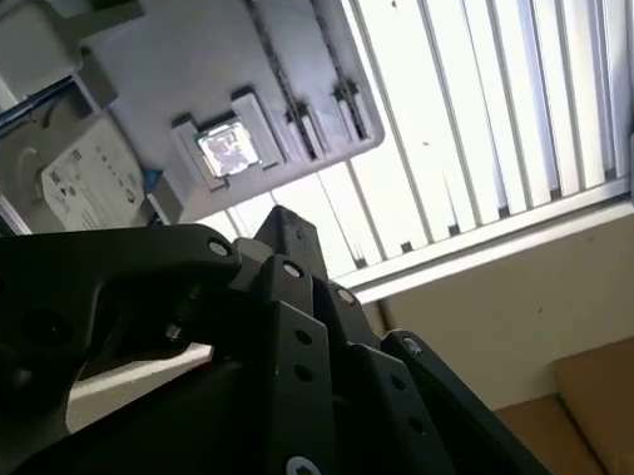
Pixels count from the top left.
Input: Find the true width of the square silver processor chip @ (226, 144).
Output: 3.6 cm.
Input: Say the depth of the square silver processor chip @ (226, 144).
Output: 34.5 cm.
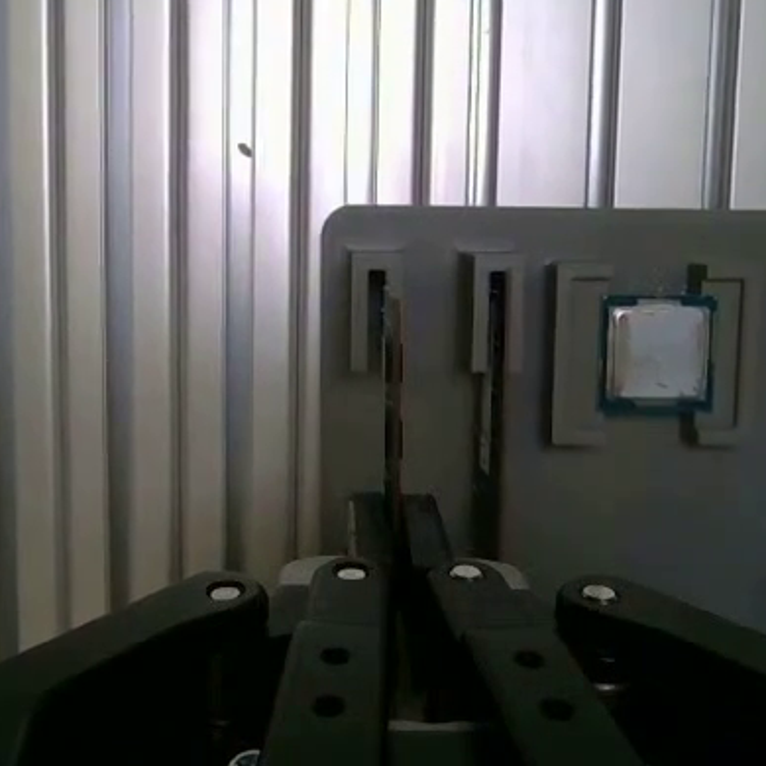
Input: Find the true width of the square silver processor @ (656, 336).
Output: 3.2 cm.
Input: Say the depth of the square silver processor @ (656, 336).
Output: 24.1 cm.
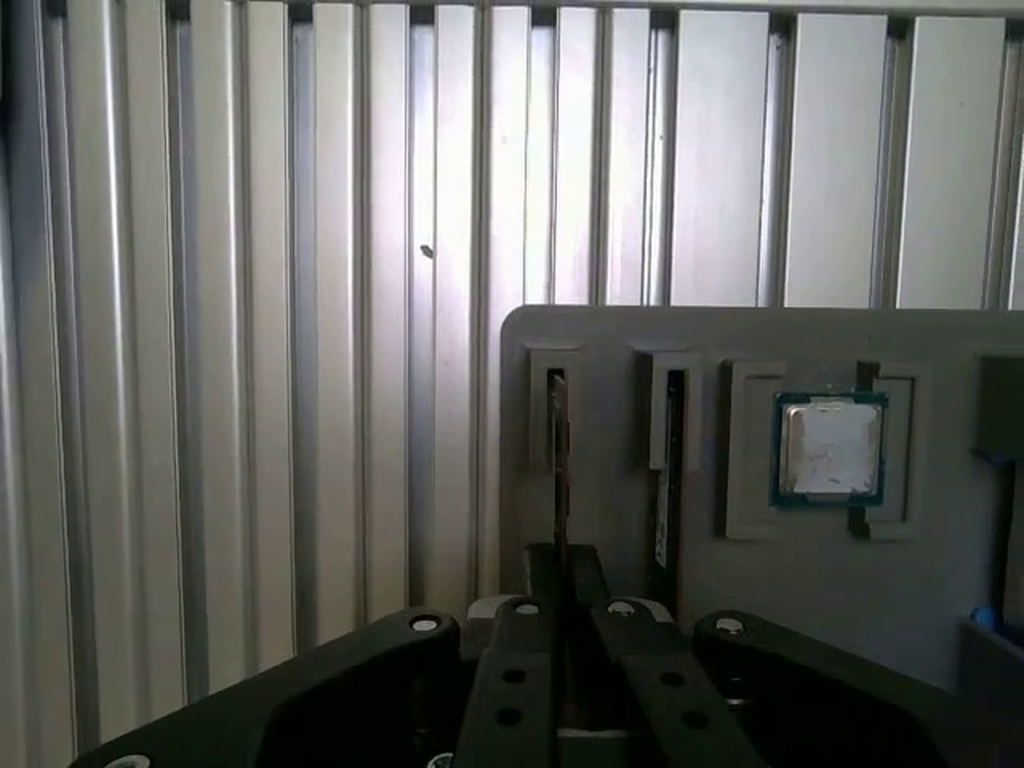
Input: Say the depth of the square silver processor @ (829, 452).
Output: 20.0 cm.
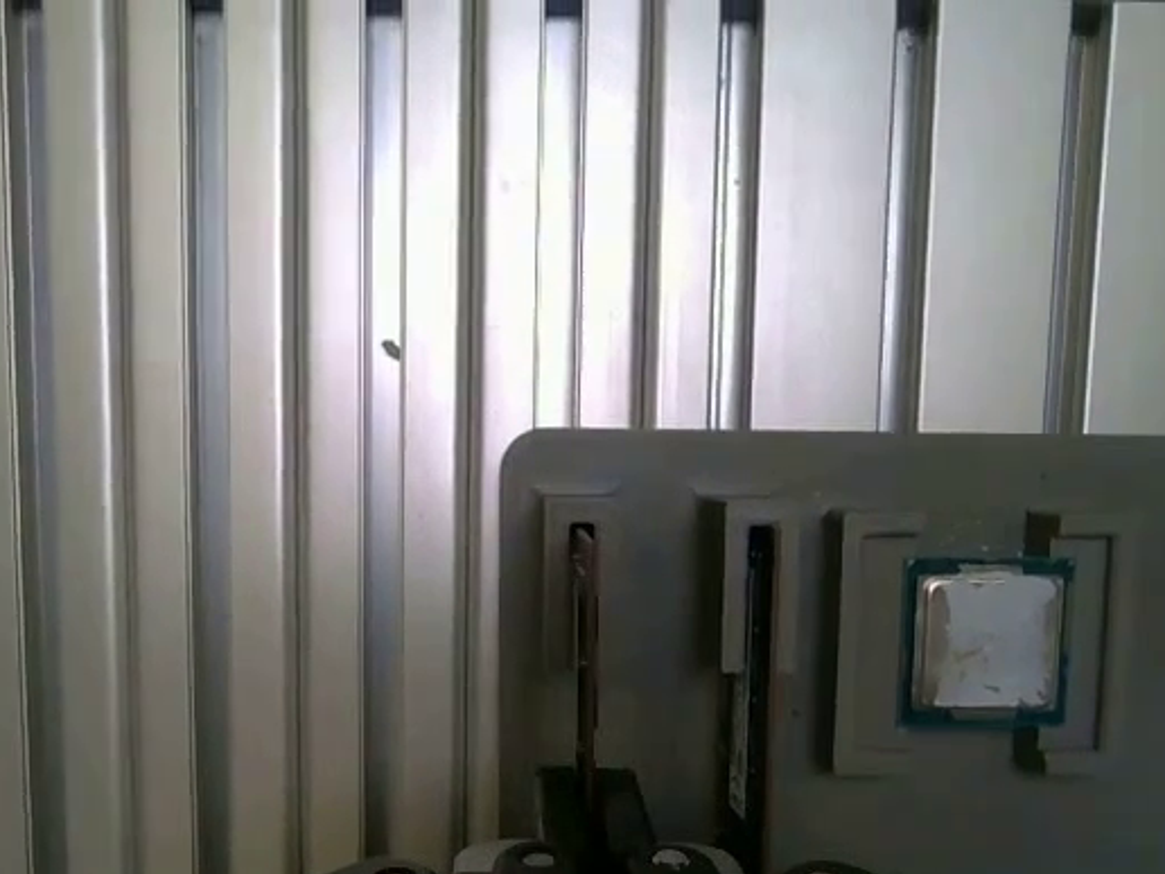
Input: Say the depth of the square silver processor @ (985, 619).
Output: 19.0 cm.
